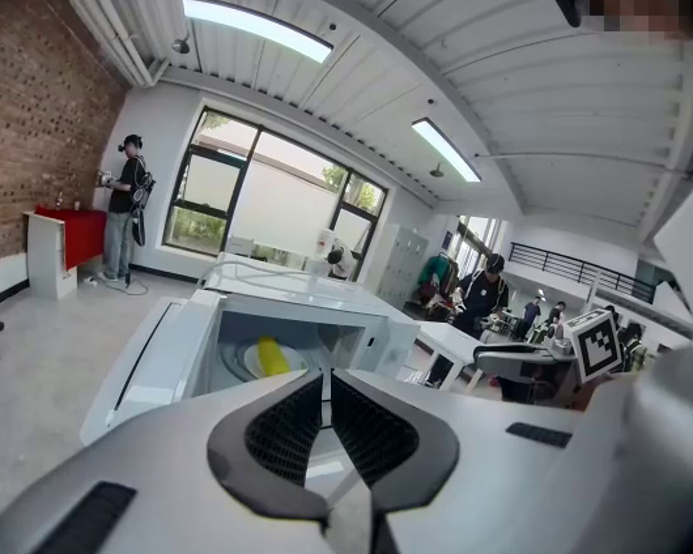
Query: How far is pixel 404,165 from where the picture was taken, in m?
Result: 3.3
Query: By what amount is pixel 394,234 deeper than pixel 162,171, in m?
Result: 1.6
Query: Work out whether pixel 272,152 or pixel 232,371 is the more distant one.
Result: pixel 272,152
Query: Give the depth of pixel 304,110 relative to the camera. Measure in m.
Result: 2.4
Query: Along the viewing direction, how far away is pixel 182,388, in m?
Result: 0.1
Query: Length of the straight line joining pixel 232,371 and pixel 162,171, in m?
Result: 3.2
